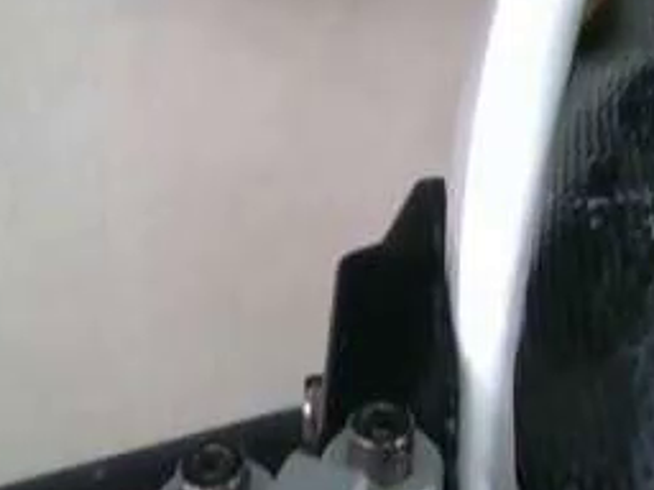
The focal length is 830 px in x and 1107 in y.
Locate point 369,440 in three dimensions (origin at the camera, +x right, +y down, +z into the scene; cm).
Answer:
(0.5, 1.6, 9.1)

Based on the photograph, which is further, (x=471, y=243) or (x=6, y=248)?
(x=6, y=248)

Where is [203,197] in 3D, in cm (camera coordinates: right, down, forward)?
(-6.0, -1.8, 42.0)

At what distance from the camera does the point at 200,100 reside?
15.20 inches

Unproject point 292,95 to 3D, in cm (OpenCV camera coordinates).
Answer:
(-1.6, -5.4, 40.4)

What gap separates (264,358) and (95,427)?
10.1 centimetres

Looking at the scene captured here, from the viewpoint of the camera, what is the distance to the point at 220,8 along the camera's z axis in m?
0.363

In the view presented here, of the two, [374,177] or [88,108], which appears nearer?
[88,108]

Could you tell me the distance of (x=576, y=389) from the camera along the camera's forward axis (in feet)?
0.299

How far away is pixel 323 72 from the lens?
403 millimetres

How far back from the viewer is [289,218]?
1.485 ft

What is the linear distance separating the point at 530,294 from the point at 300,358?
16.99 inches

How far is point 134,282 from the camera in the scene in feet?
1.431

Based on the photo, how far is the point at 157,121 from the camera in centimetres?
38.3

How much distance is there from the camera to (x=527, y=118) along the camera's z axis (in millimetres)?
100

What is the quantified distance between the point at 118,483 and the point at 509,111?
46.0 cm

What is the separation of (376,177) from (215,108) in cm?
10.5

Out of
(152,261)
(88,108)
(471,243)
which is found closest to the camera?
(471,243)

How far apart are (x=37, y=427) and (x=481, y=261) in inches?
16.48

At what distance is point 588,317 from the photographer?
93 mm

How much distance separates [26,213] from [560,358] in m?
0.334

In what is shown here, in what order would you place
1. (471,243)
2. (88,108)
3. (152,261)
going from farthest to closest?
1. (152,261)
2. (88,108)
3. (471,243)
